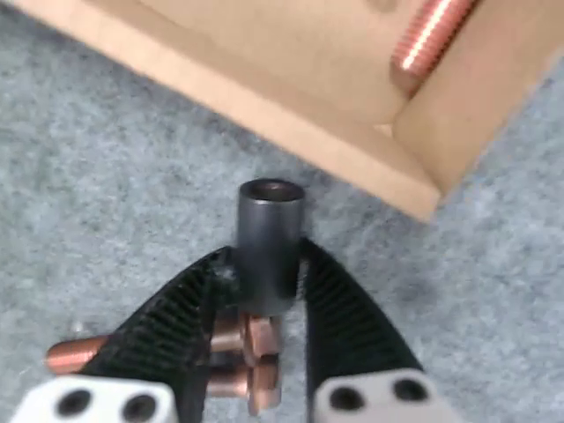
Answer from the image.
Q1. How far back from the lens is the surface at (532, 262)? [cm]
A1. Around 11.9 centimetres

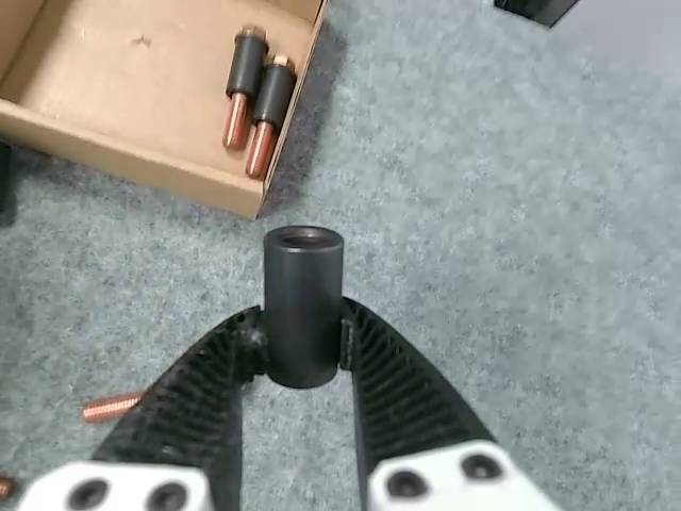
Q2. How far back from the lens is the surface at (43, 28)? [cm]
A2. Around 27.4 centimetres

